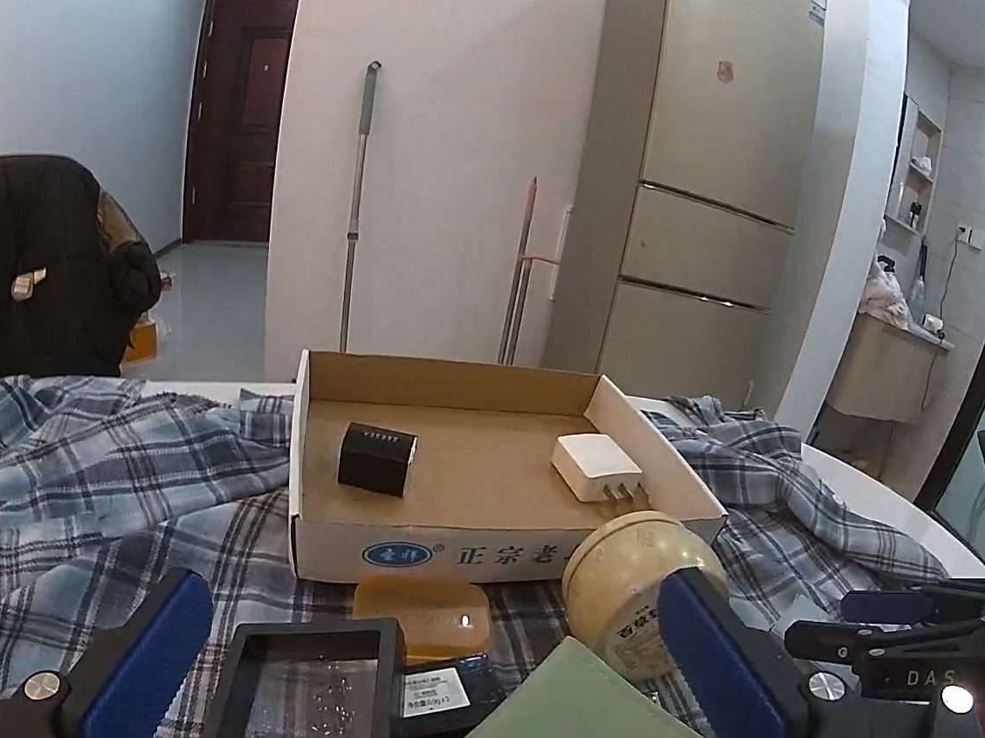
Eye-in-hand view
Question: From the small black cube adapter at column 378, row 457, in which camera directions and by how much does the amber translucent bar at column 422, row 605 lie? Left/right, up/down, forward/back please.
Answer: Right by 2.6 cm / down by 6.0 cm / back by 7.5 cm

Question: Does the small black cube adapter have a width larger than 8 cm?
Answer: No

